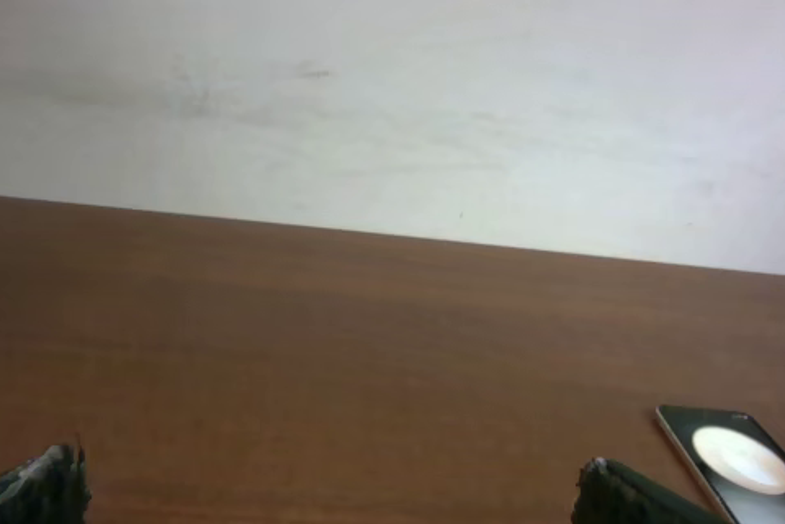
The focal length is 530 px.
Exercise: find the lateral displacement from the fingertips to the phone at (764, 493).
right: 10.2 in
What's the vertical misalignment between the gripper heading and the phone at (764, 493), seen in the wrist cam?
down: 7.0 in
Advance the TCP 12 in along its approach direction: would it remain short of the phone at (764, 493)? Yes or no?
no
